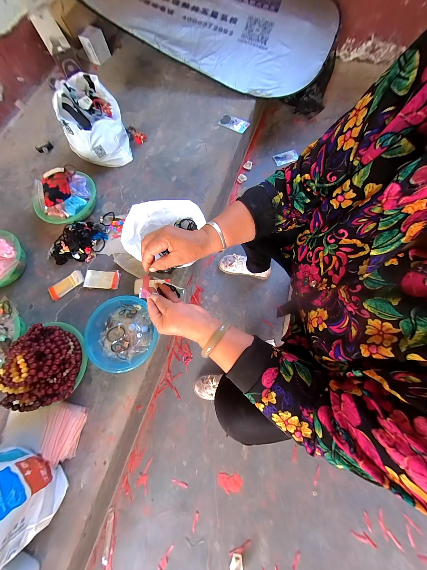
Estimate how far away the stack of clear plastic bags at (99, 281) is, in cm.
67.1
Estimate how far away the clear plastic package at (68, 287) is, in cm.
67.4
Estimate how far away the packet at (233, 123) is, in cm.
85.1
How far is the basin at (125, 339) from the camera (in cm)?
58.4
